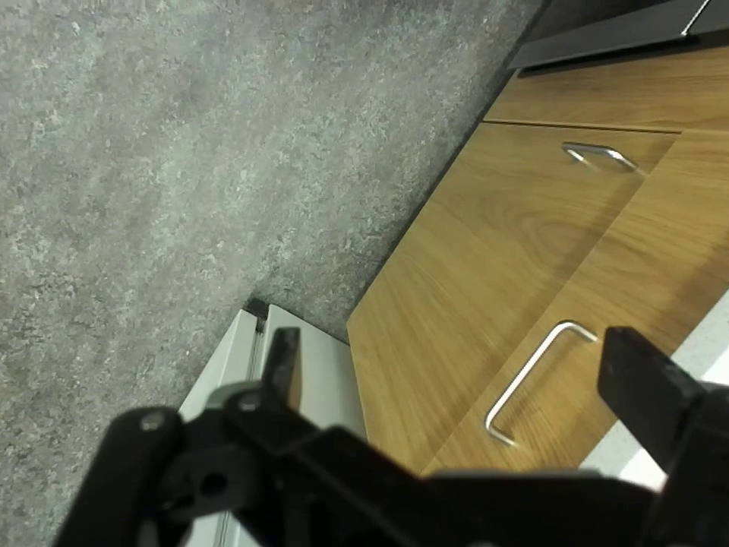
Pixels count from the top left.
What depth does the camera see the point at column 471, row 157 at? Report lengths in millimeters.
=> 940
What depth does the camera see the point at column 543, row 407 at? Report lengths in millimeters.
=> 430
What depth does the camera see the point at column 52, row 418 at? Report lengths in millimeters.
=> 1213
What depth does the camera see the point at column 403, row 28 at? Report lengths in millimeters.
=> 1059
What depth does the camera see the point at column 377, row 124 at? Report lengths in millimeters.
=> 1103
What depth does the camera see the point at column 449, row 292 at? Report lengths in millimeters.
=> 718
